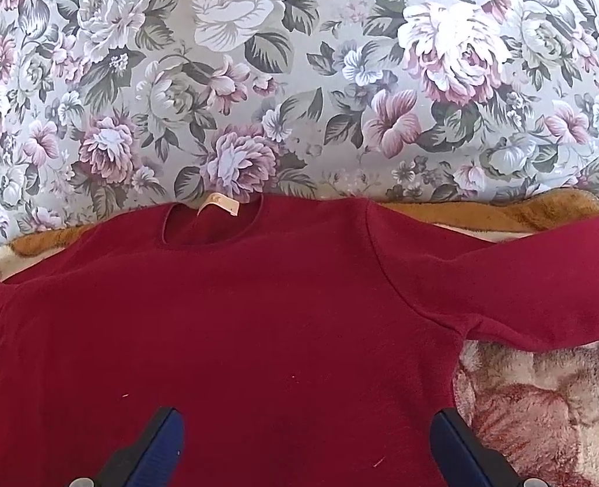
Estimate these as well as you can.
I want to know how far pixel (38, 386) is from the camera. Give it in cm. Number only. 19.7
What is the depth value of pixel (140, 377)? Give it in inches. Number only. 7.8
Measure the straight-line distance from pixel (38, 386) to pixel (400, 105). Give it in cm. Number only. 39.2
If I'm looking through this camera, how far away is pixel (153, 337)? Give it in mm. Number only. 221
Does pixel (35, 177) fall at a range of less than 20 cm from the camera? nope
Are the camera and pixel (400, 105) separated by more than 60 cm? nope
